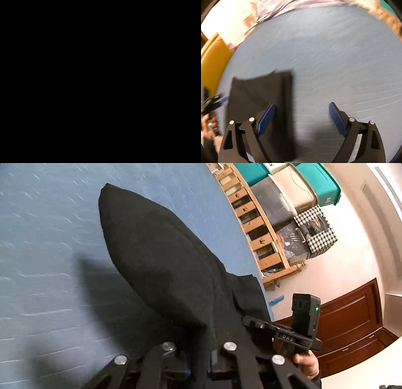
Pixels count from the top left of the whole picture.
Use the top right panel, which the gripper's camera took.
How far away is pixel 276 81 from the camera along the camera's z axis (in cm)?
19.1

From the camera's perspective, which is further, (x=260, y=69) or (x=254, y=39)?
(x=254, y=39)

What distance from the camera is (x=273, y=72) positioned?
0.214 metres

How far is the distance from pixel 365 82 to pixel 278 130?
0.708 ft

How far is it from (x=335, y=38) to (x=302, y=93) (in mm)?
205

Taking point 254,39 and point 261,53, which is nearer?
point 261,53

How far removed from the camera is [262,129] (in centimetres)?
6.4

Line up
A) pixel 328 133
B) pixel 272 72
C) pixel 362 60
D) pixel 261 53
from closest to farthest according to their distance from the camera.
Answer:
pixel 328 133, pixel 362 60, pixel 272 72, pixel 261 53

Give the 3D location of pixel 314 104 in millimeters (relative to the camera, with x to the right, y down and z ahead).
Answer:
(26, 45, 148)

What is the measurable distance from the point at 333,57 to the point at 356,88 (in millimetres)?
95

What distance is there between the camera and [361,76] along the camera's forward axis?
13.7 centimetres

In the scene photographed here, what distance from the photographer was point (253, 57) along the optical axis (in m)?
0.322

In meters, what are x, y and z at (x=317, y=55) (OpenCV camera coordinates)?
(0.041, -0.070, 0.200)

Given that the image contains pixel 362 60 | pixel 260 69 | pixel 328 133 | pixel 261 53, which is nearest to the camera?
pixel 328 133

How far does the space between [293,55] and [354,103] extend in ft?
0.677

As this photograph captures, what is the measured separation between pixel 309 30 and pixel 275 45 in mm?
160

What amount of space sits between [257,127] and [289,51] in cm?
23.2

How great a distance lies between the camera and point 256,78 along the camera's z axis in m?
0.231

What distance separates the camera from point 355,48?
0.173 metres

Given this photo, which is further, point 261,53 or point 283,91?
point 261,53

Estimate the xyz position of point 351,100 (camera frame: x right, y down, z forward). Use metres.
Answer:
(0.098, 0.037, 0.126)

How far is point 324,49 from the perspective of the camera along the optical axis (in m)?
0.201

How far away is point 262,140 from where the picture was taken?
0.127 m
